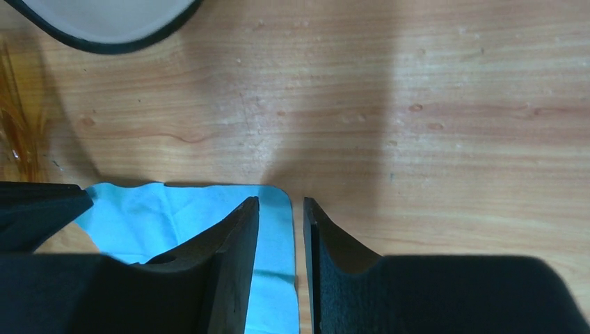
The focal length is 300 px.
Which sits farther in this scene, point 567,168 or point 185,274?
point 567,168

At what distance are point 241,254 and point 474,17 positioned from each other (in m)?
0.115

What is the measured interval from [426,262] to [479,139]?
0.360 ft

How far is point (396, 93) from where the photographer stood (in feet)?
0.396

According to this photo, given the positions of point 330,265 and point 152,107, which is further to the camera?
point 152,107

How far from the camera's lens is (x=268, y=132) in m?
0.139

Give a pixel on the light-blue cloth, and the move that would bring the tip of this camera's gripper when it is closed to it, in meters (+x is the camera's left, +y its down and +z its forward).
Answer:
(174, 216), offset (0.063, 0.010, 0.024)

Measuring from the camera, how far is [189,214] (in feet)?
0.558

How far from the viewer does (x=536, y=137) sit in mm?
117

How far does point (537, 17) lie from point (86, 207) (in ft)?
0.724

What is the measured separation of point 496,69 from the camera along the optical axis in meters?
0.110

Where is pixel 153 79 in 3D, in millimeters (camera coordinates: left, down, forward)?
(65, -40, 140)

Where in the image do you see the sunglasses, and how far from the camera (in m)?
(21,132), 0.165 m

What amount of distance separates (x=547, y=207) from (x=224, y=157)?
0.147m

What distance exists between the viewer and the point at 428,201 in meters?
0.138

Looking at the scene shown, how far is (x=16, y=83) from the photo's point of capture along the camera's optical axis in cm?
15.7

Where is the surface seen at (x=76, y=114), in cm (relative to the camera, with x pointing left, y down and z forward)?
(11.5, -2.7, 15.8)

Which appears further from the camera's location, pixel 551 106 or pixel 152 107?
pixel 152 107

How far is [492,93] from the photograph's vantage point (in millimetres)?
113
